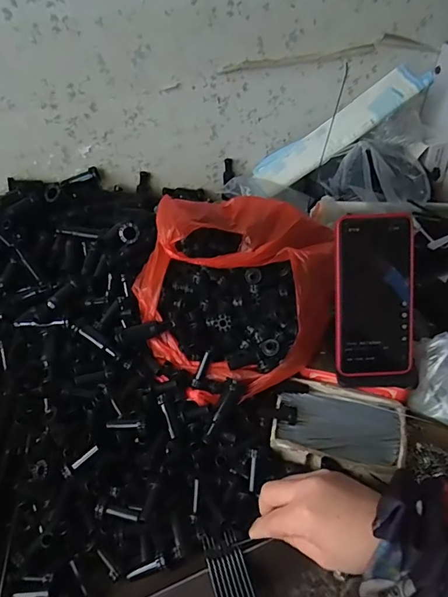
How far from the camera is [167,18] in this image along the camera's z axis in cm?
56.7

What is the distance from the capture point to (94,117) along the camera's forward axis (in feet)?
2.019

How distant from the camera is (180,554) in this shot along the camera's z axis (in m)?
0.369

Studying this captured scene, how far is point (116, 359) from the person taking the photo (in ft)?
1.486

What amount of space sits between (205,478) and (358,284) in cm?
24.5

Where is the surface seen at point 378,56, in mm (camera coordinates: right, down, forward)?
(248, -388, 704)

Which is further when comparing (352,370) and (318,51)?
(318,51)

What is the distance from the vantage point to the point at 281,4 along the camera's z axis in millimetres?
608

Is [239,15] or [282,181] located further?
[282,181]

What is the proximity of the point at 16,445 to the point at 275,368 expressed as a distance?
10.10 inches

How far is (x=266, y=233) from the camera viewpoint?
0.511 metres

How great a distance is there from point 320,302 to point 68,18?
17.96 inches

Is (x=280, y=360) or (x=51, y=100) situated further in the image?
(x=51, y=100)

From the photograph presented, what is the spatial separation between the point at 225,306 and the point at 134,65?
357mm

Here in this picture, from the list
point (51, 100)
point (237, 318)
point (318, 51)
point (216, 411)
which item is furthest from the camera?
point (318, 51)

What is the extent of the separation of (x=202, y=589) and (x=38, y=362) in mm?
260

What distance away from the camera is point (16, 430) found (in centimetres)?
40.7

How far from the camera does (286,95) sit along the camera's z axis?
69.8 centimetres

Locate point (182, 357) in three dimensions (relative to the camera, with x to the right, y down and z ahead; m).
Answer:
(-0.045, 0.063, 0.475)

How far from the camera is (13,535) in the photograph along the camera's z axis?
358 mm

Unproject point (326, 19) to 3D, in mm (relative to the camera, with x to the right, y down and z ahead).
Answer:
(148, -404, 637)

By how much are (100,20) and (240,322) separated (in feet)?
1.350

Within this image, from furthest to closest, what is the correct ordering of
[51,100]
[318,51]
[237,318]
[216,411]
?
1. [318,51]
2. [51,100]
3. [237,318]
4. [216,411]
